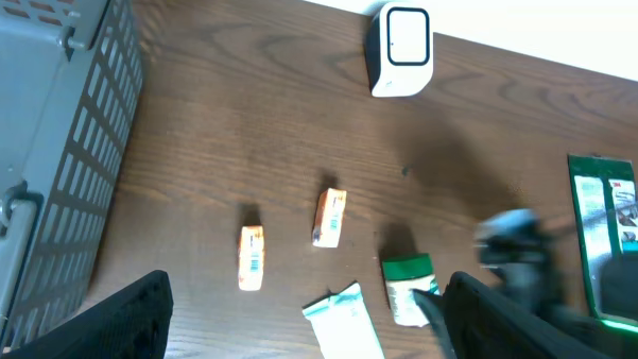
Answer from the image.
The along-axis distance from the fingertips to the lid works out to 276 mm.
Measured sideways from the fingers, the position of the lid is 131 mm right.
